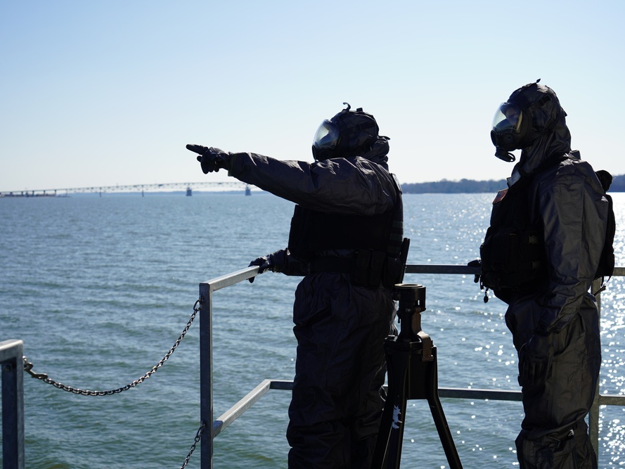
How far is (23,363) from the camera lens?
1675 millimetres

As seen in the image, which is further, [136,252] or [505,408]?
[136,252]

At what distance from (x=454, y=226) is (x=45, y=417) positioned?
64348 millimetres

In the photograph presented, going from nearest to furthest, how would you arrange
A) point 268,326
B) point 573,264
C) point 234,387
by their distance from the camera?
point 573,264 < point 234,387 < point 268,326

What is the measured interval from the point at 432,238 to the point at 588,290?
2000 inches

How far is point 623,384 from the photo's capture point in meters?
14.0

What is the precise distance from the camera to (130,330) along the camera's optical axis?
18675 mm

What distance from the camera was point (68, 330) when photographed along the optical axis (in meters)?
18.8

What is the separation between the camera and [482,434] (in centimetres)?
1109

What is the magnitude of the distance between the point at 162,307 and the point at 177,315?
1.43 metres

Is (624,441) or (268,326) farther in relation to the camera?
(268,326)

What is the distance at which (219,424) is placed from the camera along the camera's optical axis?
3.31 m

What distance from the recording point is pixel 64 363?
1570cm

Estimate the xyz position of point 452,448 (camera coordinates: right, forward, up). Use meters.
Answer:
(0.55, 2.72, -0.85)

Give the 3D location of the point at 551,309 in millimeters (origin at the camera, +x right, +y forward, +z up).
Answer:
(1023, 2947, -322)

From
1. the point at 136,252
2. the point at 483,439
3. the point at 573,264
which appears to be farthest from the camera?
the point at 136,252

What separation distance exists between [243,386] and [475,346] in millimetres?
6414

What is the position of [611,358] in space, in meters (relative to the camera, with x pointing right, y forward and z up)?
(7.08, 16.32, -2.93)

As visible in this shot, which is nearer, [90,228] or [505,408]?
[505,408]

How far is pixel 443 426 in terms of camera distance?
107 inches

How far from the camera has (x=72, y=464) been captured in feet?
34.5

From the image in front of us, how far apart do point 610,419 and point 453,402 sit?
2.72m

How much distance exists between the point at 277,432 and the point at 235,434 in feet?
2.35
